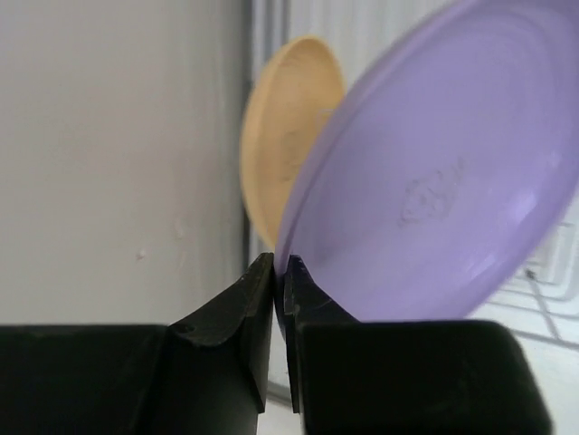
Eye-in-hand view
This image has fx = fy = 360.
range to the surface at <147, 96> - 34.5 centimetres
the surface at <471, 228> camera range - 21.8 centimetres
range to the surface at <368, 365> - 3.1 centimetres
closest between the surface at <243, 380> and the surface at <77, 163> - The surface at <243, 380>
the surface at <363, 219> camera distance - 17.1 centimetres
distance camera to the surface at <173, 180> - 39.5 centimetres
